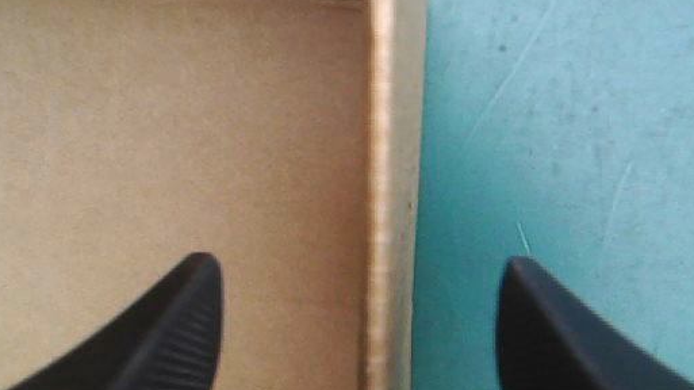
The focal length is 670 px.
(1) For alignment with the box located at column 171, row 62, what lateral step should the arm take, in m? Just the number. Count right as positive.
Solution: -0.057
(2) If the gripper moves 0.2 m in the direction it points, is it still short of the box, or not?
Solution: nope
(3) I'm the arm. In my wrist camera, how far is the box above or below where I'm pointing, in m? Just the number. Use signs: + is down.
Solution: -0.019
